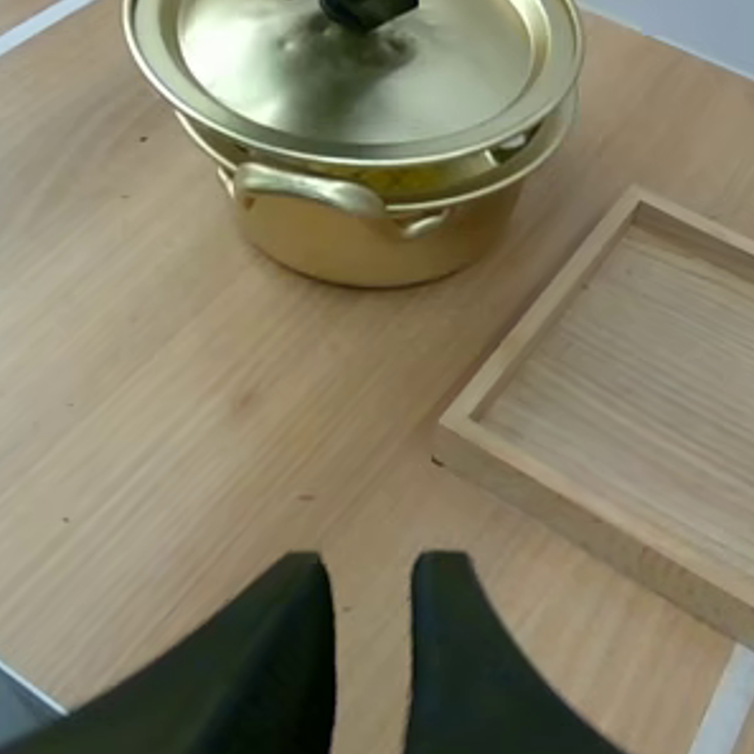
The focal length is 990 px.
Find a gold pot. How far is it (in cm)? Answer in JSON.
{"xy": [374, 156], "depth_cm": 33.8}
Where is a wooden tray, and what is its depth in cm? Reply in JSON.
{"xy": [709, 410], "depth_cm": 39.0}
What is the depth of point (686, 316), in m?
0.420
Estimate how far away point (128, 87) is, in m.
0.490
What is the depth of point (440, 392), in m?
0.393
